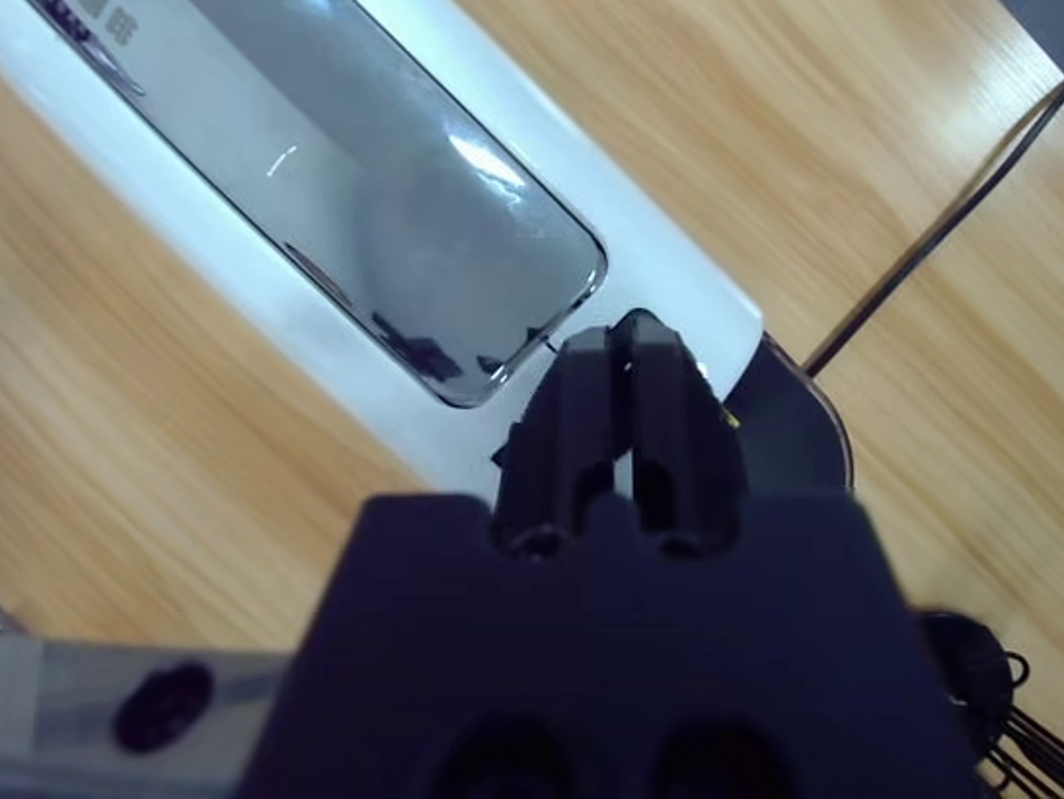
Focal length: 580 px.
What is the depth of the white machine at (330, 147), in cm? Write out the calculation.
Actual size ≈ 8.6 cm
Edges: (203, 274), (464, 14)
Apparent size = √((464 - 203)² + (274 - 14)²) = 368 px
Depth = focal length · actual size / apparent size = 580 · 8.6 / 368 = 13.6 cm
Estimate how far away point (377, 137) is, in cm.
12.5
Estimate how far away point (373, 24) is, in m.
0.128
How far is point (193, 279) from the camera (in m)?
0.324
